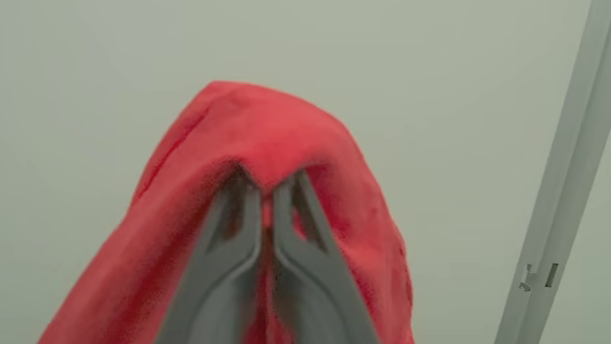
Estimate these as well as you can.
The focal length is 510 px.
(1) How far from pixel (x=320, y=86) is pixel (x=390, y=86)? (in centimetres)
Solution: Around 7.9 centimetres.
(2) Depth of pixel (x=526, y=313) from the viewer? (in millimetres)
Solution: Around 675 millimetres.
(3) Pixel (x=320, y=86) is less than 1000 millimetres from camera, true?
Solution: Yes.
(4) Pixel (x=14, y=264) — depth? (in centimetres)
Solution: Around 61.1 centimetres.
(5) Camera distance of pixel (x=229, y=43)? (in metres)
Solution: Around 0.561 metres.
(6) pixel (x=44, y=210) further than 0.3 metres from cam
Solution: Yes.
